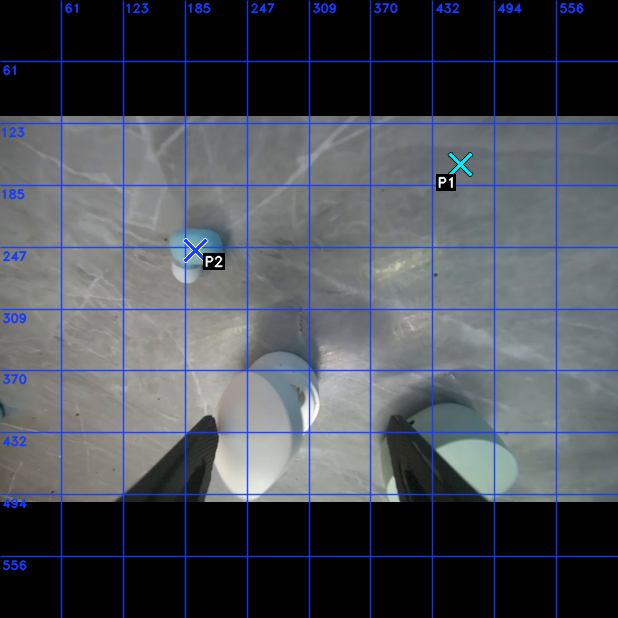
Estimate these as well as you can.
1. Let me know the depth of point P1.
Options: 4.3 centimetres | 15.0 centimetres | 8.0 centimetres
8.0 centimetres
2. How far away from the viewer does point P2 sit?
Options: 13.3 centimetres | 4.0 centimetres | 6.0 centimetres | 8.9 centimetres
8.9 centimetres
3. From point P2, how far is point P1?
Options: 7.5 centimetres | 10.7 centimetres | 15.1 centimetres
10.7 centimetres
